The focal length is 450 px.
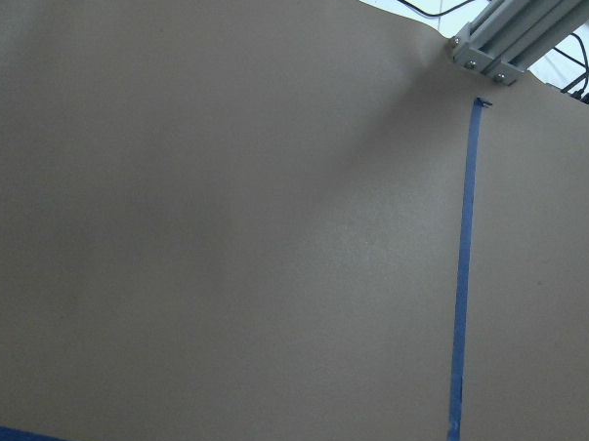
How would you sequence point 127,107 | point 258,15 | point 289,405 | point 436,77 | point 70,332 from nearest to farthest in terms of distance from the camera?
1. point 70,332
2. point 289,405
3. point 127,107
4. point 258,15
5. point 436,77

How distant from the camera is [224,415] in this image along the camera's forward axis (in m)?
0.269

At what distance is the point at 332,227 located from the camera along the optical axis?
1.093 feet

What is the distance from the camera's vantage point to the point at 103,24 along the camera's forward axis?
0.330 meters

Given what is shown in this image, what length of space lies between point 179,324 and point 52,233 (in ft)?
0.309

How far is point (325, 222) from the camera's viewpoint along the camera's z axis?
0.333 m

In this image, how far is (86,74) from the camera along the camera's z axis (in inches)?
12.35

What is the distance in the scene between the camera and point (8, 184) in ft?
0.900

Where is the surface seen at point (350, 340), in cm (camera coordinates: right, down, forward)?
(3.8, 8.1, 30.7)

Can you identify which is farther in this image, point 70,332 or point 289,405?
point 289,405

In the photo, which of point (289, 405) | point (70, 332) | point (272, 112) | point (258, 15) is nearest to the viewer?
point (70, 332)

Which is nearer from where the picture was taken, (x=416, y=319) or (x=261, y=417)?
(x=261, y=417)

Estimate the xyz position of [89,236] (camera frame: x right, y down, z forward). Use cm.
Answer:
(-12.7, 1.0, 27.9)

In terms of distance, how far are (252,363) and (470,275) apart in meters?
0.185

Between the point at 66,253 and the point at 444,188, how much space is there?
0.286 m

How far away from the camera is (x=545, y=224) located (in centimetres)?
39.9

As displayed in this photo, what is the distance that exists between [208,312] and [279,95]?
17.8cm

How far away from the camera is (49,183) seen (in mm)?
282

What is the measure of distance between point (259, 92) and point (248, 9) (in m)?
0.080

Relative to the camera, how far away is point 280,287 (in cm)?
30.5

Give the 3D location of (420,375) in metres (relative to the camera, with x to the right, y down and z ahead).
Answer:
(0.087, 0.107, 0.314)

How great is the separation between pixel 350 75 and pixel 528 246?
0.209 meters

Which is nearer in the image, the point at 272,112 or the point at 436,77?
the point at 272,112
